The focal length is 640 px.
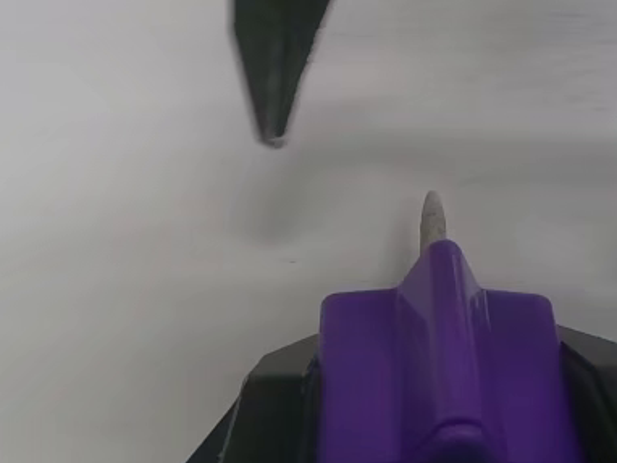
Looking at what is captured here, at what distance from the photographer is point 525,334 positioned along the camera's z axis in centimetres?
7.8

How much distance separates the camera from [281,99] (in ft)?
0.339

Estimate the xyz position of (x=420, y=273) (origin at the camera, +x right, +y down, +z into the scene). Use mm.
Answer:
(14, 5, 79)

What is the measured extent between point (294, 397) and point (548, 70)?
12.6cm

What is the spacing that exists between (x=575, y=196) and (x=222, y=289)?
0.238 ft

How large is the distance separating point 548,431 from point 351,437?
2.2 centimetres

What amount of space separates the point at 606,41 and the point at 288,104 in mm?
113

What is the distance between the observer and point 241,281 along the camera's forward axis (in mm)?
119

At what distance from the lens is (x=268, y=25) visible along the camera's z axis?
0.096 meters

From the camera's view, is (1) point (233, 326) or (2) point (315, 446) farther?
(1) point (233, 326)

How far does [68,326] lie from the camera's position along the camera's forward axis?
11.5 cm

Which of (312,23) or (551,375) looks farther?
(312,23)

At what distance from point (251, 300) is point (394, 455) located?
54 millimetres

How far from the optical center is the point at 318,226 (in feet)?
0.416

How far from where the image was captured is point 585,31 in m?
0.176

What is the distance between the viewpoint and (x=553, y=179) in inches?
5.17

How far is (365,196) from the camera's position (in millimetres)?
132

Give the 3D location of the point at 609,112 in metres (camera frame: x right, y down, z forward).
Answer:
(0.071, -0.029, 0.148)

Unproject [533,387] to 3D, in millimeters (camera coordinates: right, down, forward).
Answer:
(26, 18, 72)

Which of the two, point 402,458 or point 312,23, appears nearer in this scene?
point 402,458

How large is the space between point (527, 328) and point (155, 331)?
63mm
